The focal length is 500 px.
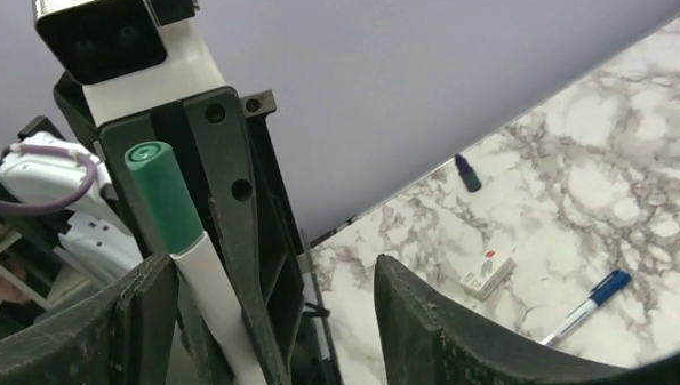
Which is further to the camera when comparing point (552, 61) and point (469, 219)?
point (552, 61)

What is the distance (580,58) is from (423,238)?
1.264ft

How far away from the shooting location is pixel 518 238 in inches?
22.91

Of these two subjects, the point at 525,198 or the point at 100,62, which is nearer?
the point at 100,62

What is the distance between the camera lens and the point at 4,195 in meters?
0.45

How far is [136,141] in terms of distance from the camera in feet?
0.62

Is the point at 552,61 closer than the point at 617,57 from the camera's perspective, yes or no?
No

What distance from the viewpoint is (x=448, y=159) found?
82.0 centimetres

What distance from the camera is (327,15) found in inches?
26.69

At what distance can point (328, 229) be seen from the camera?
2.750 ft

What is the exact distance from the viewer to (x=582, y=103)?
0.69m

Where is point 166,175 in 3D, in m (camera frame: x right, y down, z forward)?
(-0.044, -0.004, 0.123)

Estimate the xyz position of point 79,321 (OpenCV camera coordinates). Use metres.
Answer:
(-0.048, 0.024, 0.087)

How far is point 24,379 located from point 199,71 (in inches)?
6.58

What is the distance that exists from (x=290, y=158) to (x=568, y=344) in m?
0.46

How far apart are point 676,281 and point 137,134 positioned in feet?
1.53

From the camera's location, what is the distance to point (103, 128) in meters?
0.19
